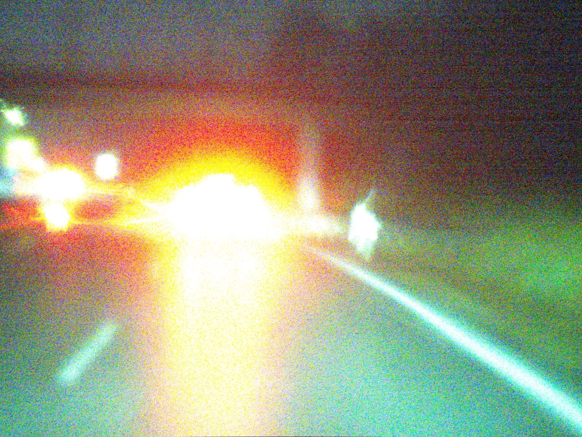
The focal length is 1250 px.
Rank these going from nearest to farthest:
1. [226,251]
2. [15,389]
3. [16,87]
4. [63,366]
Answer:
[15,389], [63,366], [226,251], [16,87]

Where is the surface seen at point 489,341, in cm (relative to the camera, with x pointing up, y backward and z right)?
(-121, -1239, 197)

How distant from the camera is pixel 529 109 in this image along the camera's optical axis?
33.6 meters

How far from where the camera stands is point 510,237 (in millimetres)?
27436

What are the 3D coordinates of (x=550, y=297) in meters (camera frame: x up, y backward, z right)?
(-1.23, -19.57, 4.06)

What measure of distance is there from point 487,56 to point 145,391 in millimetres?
27018

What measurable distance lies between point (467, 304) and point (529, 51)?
19.6 metres

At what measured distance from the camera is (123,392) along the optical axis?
31.6 feet

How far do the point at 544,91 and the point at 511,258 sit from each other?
8.66 metres

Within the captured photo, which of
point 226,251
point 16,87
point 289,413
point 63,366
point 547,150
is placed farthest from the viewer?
point 16,87

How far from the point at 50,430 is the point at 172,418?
2.74 feet

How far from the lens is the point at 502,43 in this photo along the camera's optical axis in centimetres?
3522

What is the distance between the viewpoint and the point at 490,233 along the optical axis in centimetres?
3235

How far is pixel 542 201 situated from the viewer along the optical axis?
108 feet

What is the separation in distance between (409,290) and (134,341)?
712 centimetres

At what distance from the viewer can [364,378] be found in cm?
1035

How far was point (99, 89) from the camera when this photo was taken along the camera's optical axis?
161 ft

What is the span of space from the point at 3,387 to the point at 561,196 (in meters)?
22.9

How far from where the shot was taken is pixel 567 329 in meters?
14.7

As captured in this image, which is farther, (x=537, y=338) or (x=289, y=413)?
(x=537, y=338)

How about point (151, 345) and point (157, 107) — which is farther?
point (157, 107)

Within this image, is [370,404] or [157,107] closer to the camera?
[370,404]

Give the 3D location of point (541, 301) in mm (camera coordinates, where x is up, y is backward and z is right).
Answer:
(-1233, -18694, 3741)
